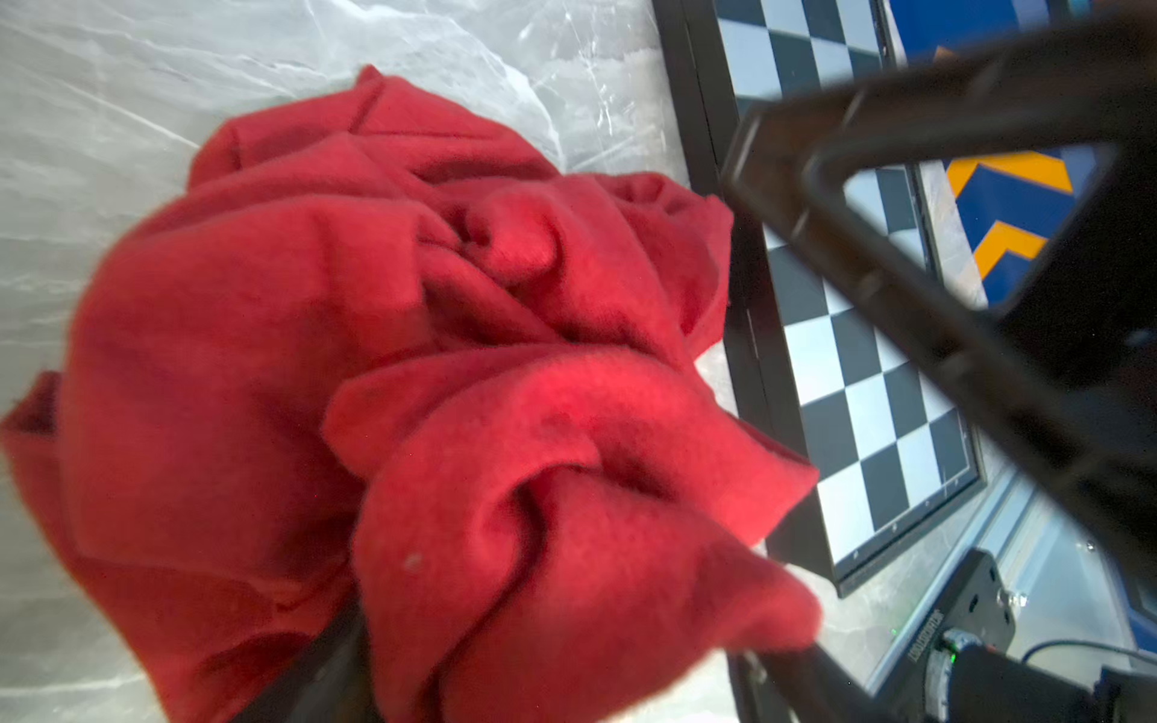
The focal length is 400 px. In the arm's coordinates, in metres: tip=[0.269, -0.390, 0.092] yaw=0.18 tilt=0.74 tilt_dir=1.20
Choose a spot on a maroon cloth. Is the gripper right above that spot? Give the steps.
Maroon cloth: pixel (379, 390)
Where the gripper would land: (481, 518)
Error right in the image ≈ -0.041 m
Error up in the image ≈ 0.042 m
Image right, in the arm's axes = (cos(yaw), sin(yaw)) = (cos(0.18), sin(0.18)) = (0.984, 0.179)
Image up, in the arm's axes = (-sin(yaw), cos(yaw)) = (-0.179, 0.984)
Move = error right · image right + error up · image up = -0.041 · (0.984, 0.179) + 0.042 · (-0.179, 0.984) = (-0.048, 0.034) m
New position = tip + move = (0.269, -0.390) + (-0.048, 0.034) = (0.221, -0.356) m
Length of the move = √((-0.048)² + 0.034²) = 0.059 m
Lined up (within 0.02 m)? 0.059 ≥ 0.02, so no
